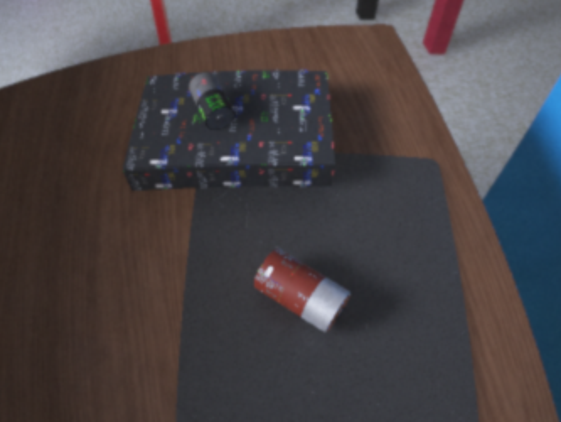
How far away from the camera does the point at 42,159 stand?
412 millimetres

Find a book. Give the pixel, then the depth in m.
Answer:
[241, 151], 0.366 m

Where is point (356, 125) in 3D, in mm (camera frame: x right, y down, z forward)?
(71, -83, 427)

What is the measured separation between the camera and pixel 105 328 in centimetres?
31.7

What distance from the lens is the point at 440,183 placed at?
0.388 metres

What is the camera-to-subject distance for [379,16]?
1997mm

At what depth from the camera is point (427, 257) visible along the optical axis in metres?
0.347

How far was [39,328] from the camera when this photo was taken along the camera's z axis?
1.041 feet

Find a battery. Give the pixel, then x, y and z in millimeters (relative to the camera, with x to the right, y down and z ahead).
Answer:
(302, 289), at (15, 52, 297)

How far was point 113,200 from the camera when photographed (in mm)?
381

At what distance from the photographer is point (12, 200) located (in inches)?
15.23

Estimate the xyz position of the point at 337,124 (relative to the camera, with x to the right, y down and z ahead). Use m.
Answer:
(0.054, -0.084, 0.428)
